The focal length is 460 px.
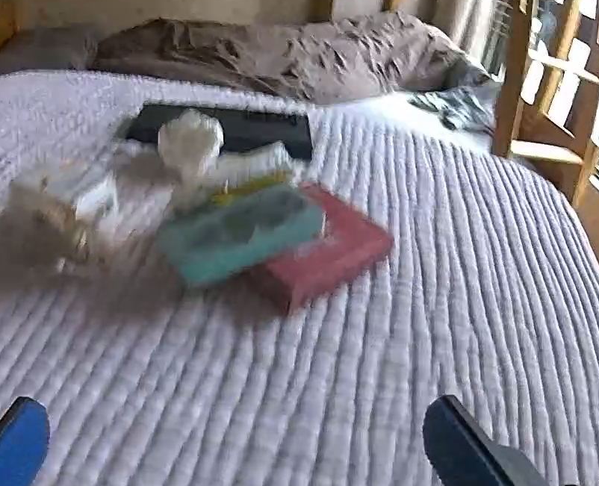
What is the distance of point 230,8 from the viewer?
7.553ft

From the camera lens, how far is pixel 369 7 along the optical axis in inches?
93.40

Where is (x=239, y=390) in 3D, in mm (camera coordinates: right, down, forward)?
(-28, 71, 213)

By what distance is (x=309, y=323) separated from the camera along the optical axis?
0.254 m

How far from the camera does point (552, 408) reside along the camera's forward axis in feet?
0.761

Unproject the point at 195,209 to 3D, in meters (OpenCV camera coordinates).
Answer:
(-0.059, -0.020, 0.258)

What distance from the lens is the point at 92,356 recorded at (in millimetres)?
211

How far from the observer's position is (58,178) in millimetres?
263

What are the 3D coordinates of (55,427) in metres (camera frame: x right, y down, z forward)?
(-0.110, 0.084, 0.176)

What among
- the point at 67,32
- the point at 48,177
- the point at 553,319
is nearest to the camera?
the point at 48,177

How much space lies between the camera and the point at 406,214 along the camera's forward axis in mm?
357

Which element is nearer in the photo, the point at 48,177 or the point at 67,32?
the point at 48,177

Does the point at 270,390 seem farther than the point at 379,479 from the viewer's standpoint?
Yes

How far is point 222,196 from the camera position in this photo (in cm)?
26.4

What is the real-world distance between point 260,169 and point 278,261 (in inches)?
2.34

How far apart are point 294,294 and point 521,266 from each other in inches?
7.90

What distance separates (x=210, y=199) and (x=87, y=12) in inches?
94.97

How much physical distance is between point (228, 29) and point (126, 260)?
1.935m

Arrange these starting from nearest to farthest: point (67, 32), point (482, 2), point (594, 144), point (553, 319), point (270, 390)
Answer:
point (270, 390)
point (553, 319)
point (594, 144)
point (67, 32)
point (482, 2)

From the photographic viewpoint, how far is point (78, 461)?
6.54 inches

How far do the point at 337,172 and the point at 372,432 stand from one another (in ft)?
0.779

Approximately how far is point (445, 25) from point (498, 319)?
251.2 centimetres

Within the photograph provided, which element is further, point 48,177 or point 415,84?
point 415,84
